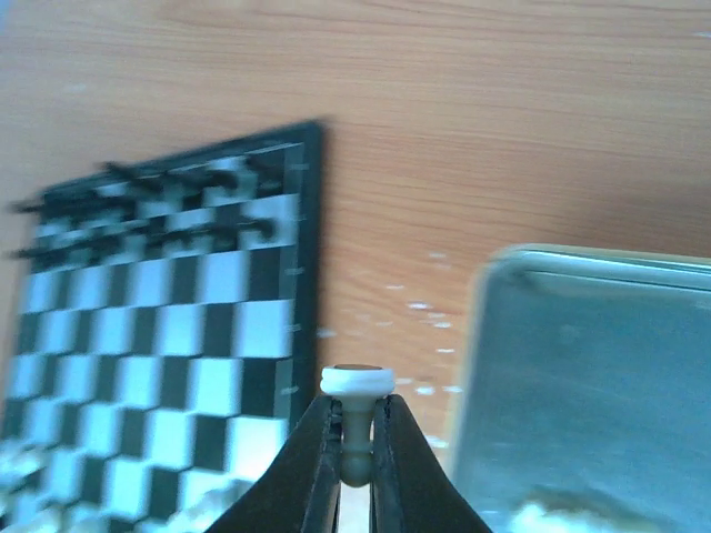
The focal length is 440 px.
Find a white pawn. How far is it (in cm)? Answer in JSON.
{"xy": [359, 385], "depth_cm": 8.6}
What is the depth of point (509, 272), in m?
0.206
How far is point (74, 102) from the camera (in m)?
0.409
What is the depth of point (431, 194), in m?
0.235
